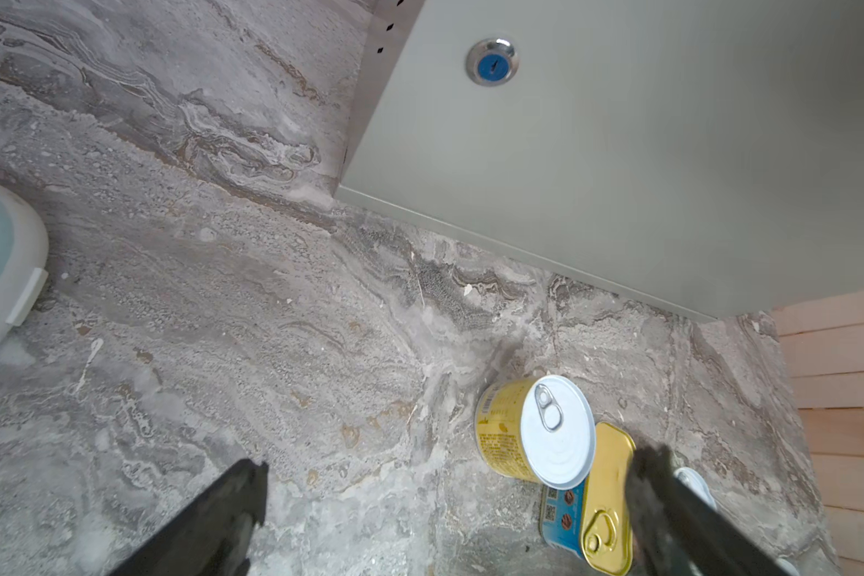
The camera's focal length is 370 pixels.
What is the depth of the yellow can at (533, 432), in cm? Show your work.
Real span ≈ 9.4 cm
Edges: (476, 432), (594, 432)
Apparent span = 594 − 476 = 118 px
Distance from the camera = focal length × real span ÷ apparent span = 370 × 9.4 ÷ 118 = 29.5 cm
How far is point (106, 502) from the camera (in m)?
0.201
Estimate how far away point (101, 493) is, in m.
0.201
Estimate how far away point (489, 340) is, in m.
0.349
